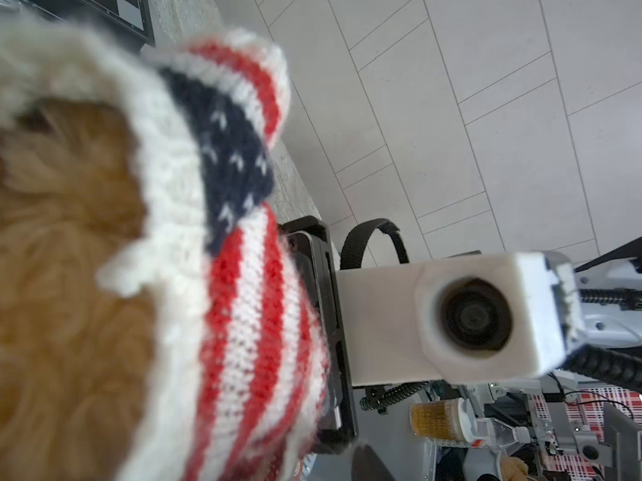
wrist-cam TCP alignment to the hem at column 256, row 323: left 0.5 centimetres / up 5.4 centimetres
the hem at column 256, row 323 distance from lens: 6.0 centimetres
